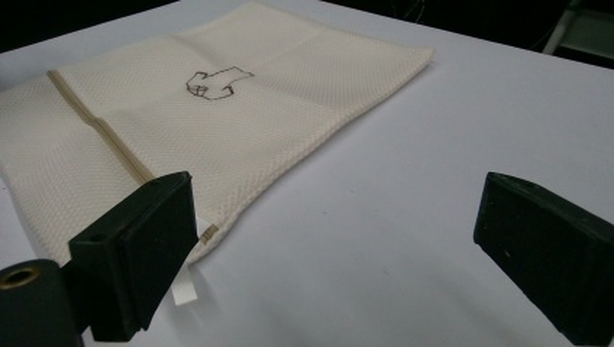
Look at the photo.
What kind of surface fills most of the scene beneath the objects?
It is a plain, smooth, white or pale grey tabletop.
Which is closer: the bag at column 217, row 116, the spot at pixel column 446, row 242?
That would be the spot at pixel column 446, row 242.
Find the distance between the spot at pixel column 606, row 245 and the bag at column 217, row 116. (in cm)
26.5 cm or so.
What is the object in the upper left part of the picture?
A cream mesh laundry bag
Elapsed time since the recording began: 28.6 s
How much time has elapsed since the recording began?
28.6 seconds have elapsed since the recording began.
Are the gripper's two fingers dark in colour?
Yes, both of the gripper's fingers are dark.
